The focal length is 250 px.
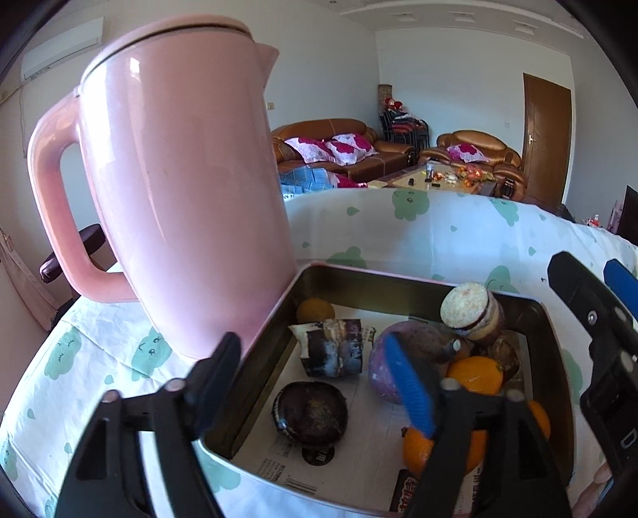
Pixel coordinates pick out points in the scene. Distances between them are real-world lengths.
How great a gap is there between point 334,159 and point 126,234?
232.2 centimetres

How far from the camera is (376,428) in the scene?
123mm

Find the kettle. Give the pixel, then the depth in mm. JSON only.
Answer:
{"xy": [179, 191], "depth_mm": 103}

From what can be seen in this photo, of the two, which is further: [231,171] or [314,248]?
[314,248]

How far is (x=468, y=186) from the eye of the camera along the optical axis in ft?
4.726

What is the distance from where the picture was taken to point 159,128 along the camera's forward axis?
81 mm

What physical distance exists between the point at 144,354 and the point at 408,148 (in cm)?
357.3

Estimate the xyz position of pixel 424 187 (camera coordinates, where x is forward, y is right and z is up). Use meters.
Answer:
(1.412, 0.741, 0.556)

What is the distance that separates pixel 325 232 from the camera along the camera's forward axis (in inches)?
10.24

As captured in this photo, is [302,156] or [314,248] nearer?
[314,248]

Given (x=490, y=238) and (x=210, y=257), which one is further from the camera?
(x=490, y=238)

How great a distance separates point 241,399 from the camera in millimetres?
121

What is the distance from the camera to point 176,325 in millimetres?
147

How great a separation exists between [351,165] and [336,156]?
0.589ft

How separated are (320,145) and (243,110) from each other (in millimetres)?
2359

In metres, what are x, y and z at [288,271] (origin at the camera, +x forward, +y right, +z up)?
(0.179, -0.017, 0.001)

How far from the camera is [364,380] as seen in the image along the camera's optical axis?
15.1 centimetres

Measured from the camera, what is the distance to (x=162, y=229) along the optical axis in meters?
0.109
